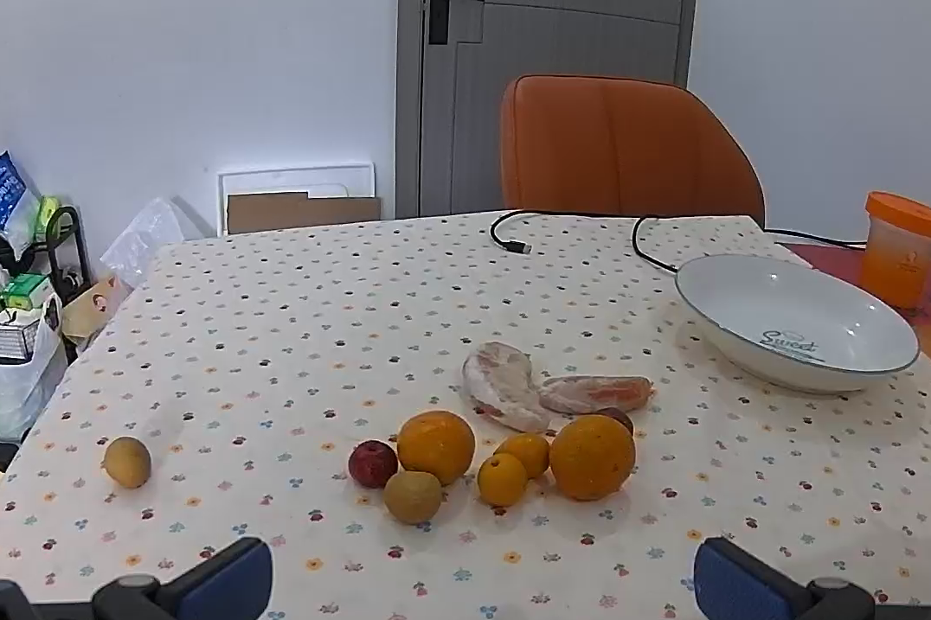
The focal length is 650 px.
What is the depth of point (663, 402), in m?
0.408
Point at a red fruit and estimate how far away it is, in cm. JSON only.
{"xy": [375, 459], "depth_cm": 32.2}
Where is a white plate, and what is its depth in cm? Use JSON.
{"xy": [788, 322], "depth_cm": 51.7}
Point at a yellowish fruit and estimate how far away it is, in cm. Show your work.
Location: (433, 439)
Opposite edges: (401, 428), (471, 459)
Apparent size = sqrt((471 - 401)^2 + (459 - 428)^2) = 77 px
Real size: about 3.9 cm
Depth = focal length * real size / apparent size = 650 * 3.9 / 77 = 32.9 cm
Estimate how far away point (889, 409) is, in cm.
42.2
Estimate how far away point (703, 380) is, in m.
0.435
